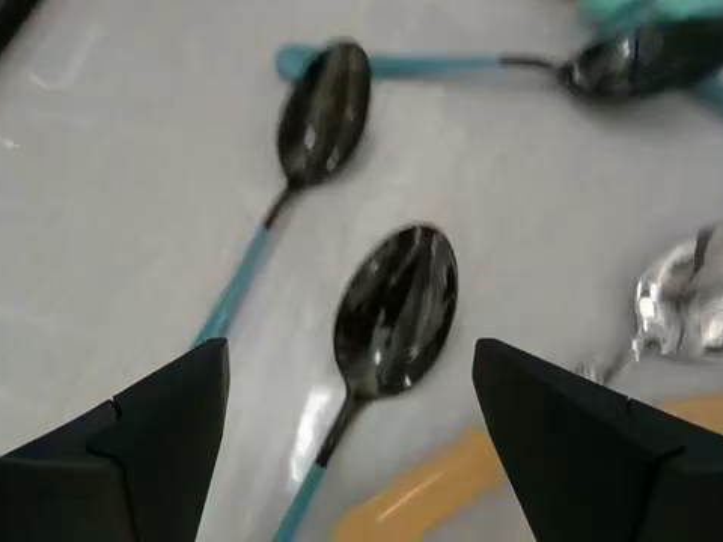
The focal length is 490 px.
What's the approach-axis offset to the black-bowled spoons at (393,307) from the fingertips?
Approximately 6.4 cm.

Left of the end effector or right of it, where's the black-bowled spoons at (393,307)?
Right.

